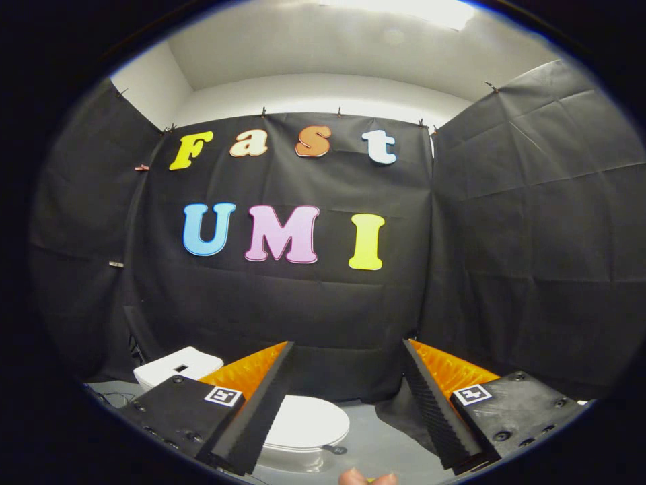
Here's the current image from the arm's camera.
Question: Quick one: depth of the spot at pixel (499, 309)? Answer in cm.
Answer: about 59.3 cm

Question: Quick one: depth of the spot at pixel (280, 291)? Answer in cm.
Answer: about 101.8 cm

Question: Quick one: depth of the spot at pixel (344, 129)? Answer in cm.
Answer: about 119.3 cm

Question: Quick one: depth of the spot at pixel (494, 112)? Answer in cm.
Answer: about 59.6 cm

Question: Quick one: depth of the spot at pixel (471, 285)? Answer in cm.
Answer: about 77.2 cm

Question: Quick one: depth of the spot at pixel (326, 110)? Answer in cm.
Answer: about 124.5 cm

